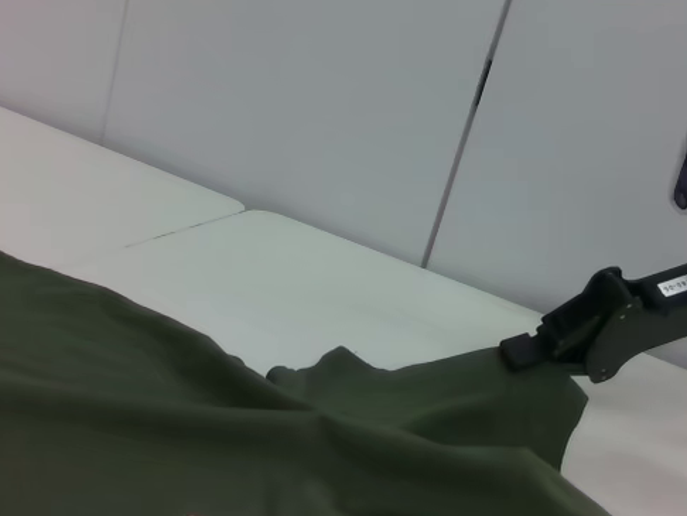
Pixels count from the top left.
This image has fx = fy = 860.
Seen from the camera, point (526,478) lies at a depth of 40.5 centimetres.
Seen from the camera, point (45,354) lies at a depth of 45.9 centimetres.
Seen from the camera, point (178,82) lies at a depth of 87.3 centimetres.
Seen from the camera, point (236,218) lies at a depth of 80.5 centimetres.
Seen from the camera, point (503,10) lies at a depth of 75.3 centimetres.
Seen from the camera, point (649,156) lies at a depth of 74.2 centimetres.
